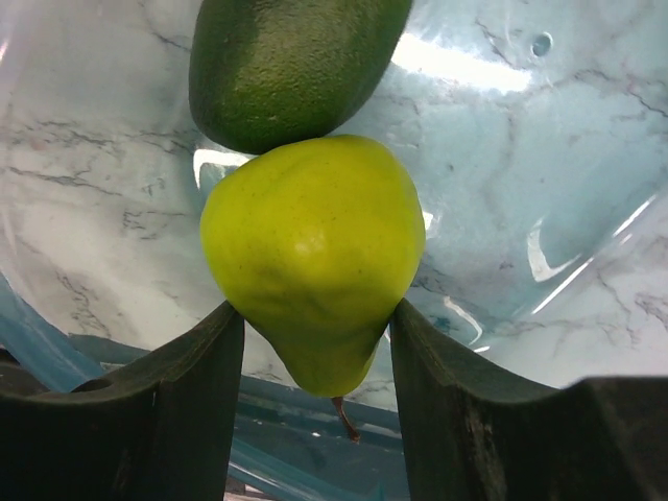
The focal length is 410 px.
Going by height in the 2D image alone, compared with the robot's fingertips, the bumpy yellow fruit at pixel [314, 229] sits higher.
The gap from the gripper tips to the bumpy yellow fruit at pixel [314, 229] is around 5.3 cm.
